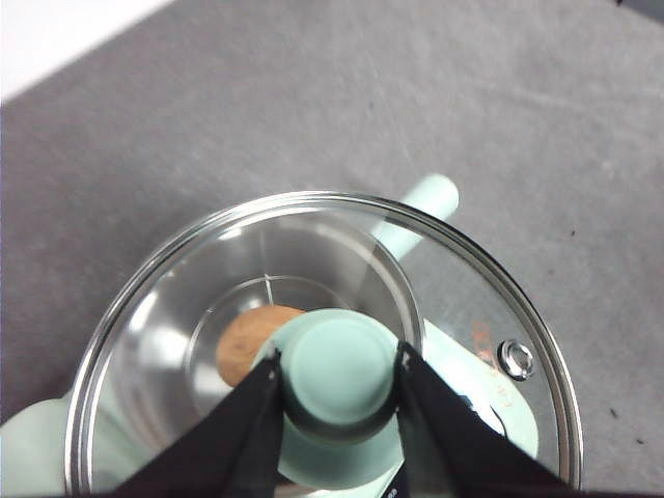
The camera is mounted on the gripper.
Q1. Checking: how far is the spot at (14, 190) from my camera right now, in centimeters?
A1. Approximately 42.9 centimeters

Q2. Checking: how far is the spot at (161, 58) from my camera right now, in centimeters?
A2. Approximately 51.9 centimeters

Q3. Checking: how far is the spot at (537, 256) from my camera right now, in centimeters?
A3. Approximately 43.9 centimeters

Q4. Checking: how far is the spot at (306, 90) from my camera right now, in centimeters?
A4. Approximately 51.4 centimeters

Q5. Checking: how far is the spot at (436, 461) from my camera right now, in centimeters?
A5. Approximately 8.1 centimeters

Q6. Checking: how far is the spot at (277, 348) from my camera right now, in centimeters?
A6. Approximately 11.8 centimeters

